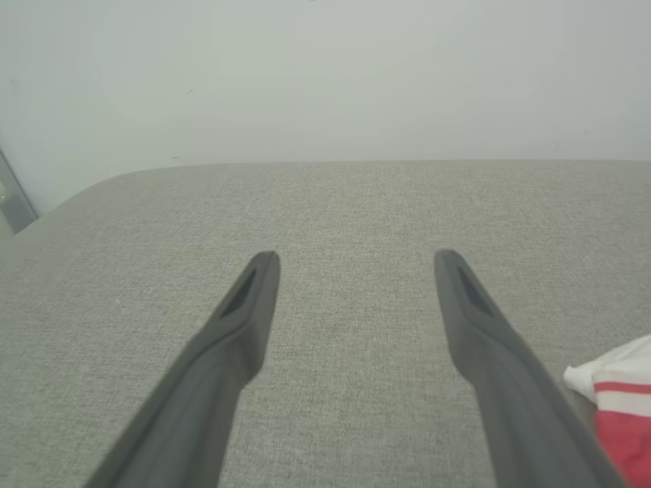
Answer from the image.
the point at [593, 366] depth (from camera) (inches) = 7.0
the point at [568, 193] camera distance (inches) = 13.3
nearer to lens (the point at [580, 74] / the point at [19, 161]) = point at [580, 74]
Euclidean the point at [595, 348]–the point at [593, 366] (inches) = 1.2
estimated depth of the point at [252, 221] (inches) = 14.0
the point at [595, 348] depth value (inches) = 8.0
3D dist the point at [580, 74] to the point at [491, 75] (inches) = 5.1
